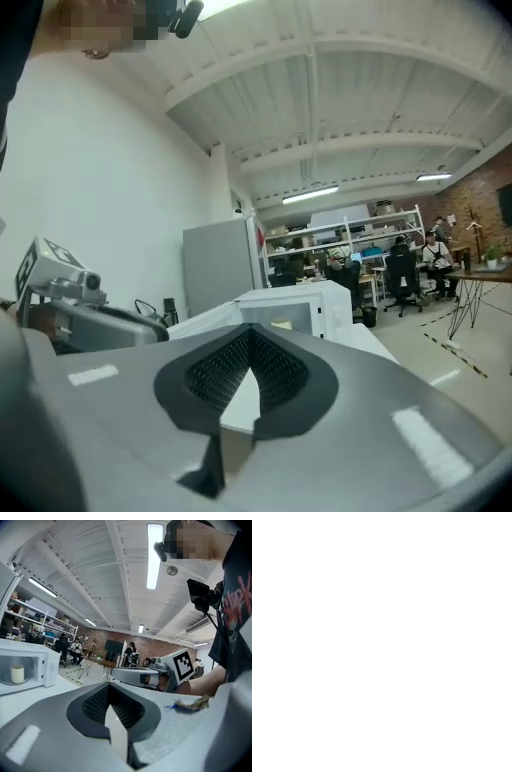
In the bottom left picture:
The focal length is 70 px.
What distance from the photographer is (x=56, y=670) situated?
0.39m

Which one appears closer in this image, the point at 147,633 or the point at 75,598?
the point at 75,598

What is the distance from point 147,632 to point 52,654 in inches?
202.40

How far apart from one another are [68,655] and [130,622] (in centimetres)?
355.2

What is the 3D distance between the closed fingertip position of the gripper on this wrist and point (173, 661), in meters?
0.12

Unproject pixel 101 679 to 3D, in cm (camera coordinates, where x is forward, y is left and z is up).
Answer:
(238.5, 85.3, -117.8)

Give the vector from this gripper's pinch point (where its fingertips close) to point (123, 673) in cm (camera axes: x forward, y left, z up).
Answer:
(4.2, -0.1, -0.6)

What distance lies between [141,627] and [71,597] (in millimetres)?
3577

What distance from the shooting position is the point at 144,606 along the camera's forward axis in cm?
253.6

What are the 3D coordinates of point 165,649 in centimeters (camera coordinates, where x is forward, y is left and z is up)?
(487.4, -268.8, -22.1)

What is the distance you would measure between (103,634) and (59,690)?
16.096 feet

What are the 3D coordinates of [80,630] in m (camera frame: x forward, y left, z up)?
(4.999, 3.429, 1.202)

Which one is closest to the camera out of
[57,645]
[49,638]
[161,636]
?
[57,645]

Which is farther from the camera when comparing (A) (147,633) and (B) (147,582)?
(A) (147,633)

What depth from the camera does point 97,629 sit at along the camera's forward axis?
5.04 m

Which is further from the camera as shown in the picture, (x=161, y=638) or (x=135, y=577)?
(x=161, y=638)

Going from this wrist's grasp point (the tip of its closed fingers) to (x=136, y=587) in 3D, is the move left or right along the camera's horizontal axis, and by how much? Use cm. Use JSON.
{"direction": "right", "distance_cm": 35.1}

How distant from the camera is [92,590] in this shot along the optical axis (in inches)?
79.10

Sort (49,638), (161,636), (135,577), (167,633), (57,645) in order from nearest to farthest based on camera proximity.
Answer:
(135,577), (57,645), (49,638), (167,633), (161,636)

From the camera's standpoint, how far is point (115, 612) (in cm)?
345.4

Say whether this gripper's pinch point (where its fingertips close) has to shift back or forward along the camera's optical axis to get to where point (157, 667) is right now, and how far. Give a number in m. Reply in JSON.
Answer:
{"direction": "forward", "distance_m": 0.057}

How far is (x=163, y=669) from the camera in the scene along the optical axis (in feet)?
0.50

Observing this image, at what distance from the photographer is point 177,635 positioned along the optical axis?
4.17 m

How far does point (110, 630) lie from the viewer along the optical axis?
16.490ft

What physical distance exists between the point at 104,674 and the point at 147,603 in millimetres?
3212

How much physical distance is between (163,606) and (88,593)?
8.918ft

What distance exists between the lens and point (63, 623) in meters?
2.84
